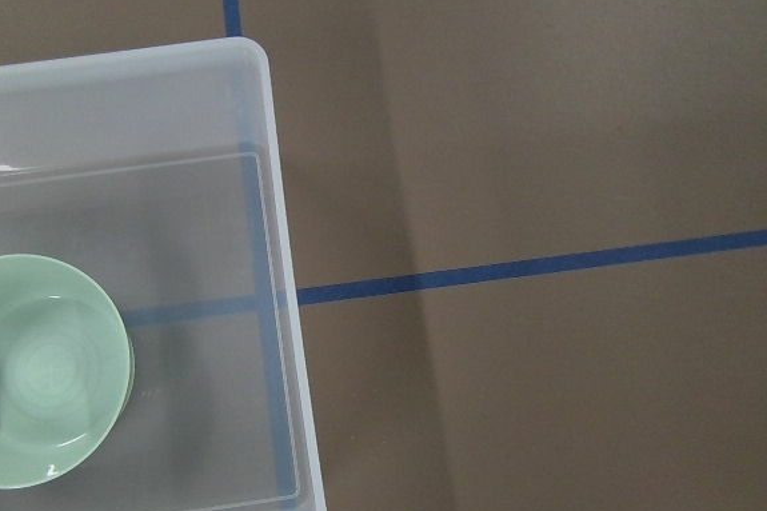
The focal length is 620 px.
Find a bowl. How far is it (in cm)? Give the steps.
Position in the image: (19, 370)
Endpoints: (24, 254), (24, 487)
Span in the image = 487 - 254 = 233 px
Physical span ≈ 12.4 cm
Distance = focal length × physical span / span in the image = 620 × 12.4 / 233 = 33.0 cm
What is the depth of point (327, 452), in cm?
36.3
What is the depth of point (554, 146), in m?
0.392
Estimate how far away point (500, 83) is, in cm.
39.8
